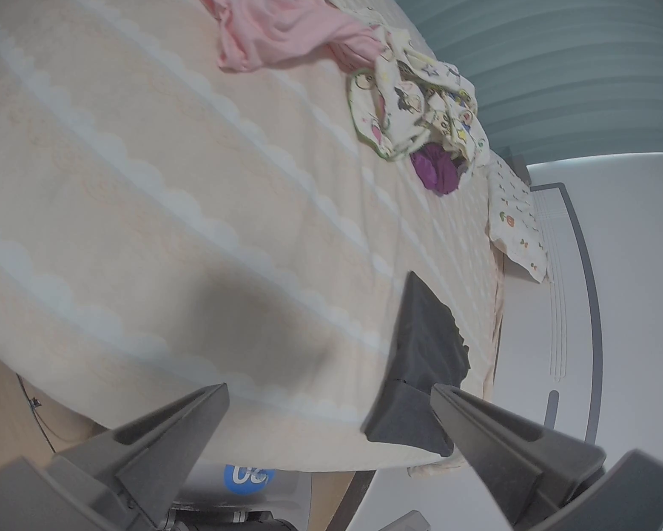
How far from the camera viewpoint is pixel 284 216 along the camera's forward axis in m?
0.16

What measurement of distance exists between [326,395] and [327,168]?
20.1 cm

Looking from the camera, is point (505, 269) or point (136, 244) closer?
point (136, 244)

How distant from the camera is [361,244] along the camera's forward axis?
21.9cm

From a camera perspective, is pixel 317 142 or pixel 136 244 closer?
pixel 136 244

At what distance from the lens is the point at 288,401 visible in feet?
0.48

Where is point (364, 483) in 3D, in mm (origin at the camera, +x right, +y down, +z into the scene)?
(151, 942, 691)

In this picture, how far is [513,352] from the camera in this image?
0.69 meters

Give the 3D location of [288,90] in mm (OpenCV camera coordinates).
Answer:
(-38, -160, 171)

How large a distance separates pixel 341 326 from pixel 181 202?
15.5 cm

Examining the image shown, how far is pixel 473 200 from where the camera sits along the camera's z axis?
62.1 cm

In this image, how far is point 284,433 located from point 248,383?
0.182ft

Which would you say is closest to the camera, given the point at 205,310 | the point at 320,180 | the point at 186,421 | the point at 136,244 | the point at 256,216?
the point at 186,421

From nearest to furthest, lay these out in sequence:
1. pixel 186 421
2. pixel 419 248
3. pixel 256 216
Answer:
pixel 186 421 < pixel 256 216 < pixel 419 248

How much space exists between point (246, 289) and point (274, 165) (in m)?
0.09

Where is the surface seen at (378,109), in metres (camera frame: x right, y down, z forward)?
(0.060, -0.199, 0.246)

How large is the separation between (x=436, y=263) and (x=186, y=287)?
35.3 cm

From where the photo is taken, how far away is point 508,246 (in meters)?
0.72

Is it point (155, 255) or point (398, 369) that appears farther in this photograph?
point (398, 369)

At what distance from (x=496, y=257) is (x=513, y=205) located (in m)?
0.25

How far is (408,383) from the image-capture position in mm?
211

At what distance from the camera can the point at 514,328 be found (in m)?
0.73

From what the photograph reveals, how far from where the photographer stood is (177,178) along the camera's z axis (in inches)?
4.35
